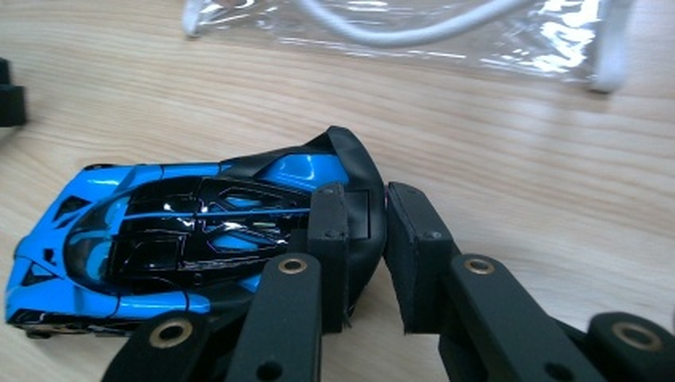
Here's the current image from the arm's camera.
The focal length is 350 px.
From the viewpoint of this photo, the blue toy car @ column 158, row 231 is 102 mm away.
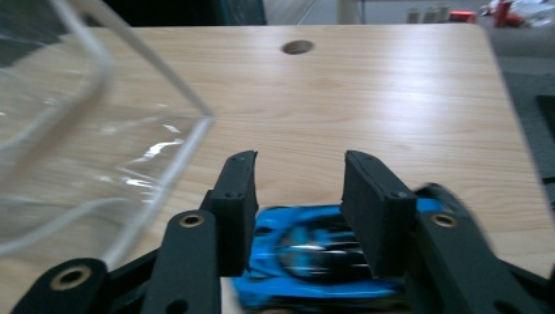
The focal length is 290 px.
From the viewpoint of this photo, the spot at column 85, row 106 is 390 mm away.
